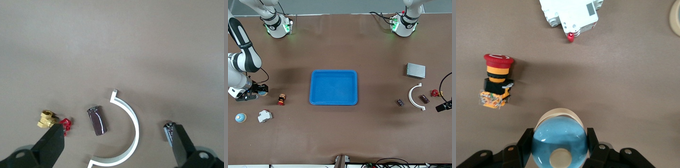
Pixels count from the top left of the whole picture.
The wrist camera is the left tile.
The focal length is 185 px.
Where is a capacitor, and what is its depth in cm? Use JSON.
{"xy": [96, 120], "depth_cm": 41.9}
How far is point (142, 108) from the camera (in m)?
0.438
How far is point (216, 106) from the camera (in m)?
0.428
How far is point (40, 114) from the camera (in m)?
0.453
